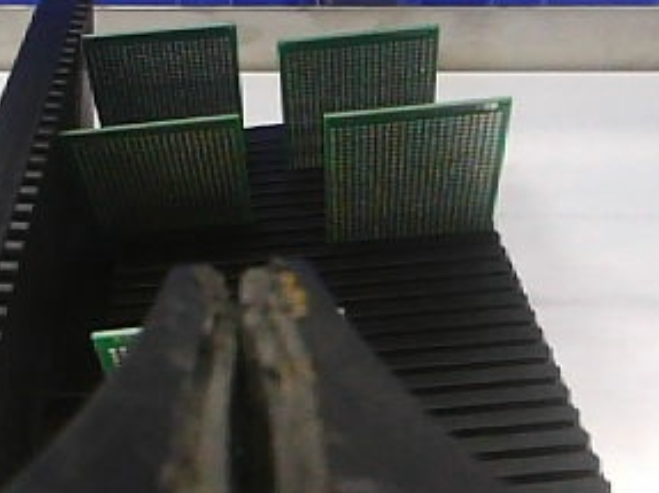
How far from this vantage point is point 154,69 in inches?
16.90

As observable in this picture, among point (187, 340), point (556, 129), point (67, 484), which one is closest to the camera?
point (67, 484)

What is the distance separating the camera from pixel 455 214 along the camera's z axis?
0.411 metres

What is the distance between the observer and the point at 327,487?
0.264 feet

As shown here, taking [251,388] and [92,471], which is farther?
[251,388]

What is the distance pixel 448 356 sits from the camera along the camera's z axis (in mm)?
361

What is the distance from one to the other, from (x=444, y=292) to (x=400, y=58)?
0.293 ft

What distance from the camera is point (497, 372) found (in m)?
0.356

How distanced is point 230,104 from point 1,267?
0.181m

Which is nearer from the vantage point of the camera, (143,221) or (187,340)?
(187,340)

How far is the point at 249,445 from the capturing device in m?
0.114

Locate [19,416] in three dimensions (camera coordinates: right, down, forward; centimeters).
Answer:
(-7.8, 4.2, 28.7)

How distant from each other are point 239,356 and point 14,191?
0.214m

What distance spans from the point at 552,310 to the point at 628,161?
133 millimetres

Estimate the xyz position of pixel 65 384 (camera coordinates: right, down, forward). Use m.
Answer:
(-0.080, 0.042, 0.346)

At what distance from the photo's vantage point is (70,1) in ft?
1.434

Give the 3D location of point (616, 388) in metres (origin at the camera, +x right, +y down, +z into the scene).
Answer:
(0.097, 0.047, 0.407)

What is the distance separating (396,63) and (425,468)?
0.348m

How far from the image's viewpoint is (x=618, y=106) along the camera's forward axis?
1.947 ft

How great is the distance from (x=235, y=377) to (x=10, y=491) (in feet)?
0.129

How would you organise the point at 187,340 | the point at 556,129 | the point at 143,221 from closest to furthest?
the point at 187,340
the point at 143,221
the point at 556,129

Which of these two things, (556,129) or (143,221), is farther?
(556,129)

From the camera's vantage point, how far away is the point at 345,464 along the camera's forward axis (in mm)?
82
